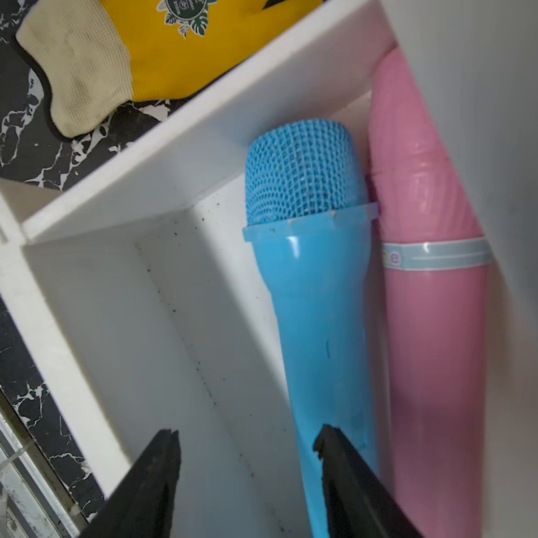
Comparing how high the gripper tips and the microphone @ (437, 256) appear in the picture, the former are lower.
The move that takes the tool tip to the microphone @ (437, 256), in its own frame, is 6.1 cm right, 4.5 cm up and 3.7 cm forward.
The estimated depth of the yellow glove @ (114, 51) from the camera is 20.2 cm.
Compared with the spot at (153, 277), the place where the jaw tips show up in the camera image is lower.
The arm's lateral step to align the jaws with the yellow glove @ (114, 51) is 9.7 cm left.
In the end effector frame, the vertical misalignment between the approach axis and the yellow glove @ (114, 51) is 12.2 cm up.
